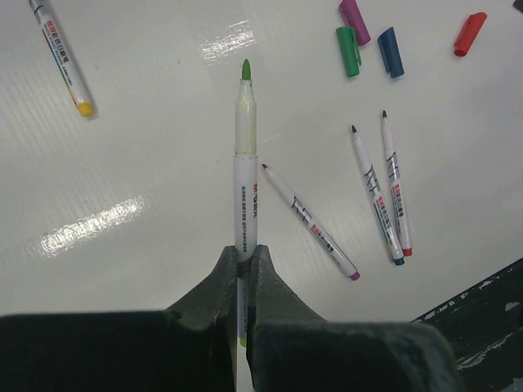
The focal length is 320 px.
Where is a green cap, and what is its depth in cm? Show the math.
Pixel: (349, 48)
Edge pixels: (344, 27), (355, 75)
Size in the image = sqrt((355 - 344)**2 + (75 - 27)**2) = 49 px
Physical size ~ 4.1 cm
Depth = focal length * physical size / size in the image = 320 * 4.1 / 49 = 26.8 cm
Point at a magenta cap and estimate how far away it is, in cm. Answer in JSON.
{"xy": [362, 38], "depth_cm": 27.2}
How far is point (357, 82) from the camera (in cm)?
28.1
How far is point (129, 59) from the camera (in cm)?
24.2
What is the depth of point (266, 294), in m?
0.091
